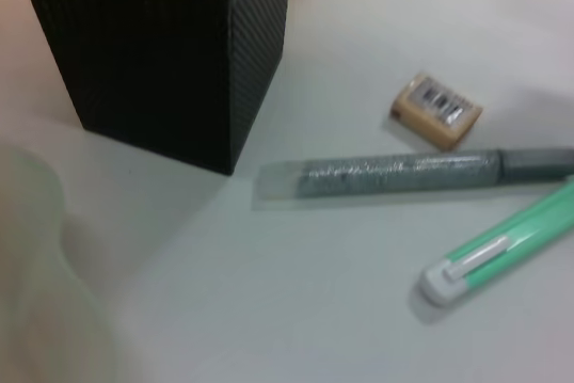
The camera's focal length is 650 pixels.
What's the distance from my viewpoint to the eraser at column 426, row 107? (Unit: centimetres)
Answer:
Seen from the camera, the eraser at column 426, row 107 lies at a depth of 27.7 centimetres.
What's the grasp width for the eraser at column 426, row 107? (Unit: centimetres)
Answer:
Measured across, the eraser at column 426, row 107 comes to 3.2 centimetres.
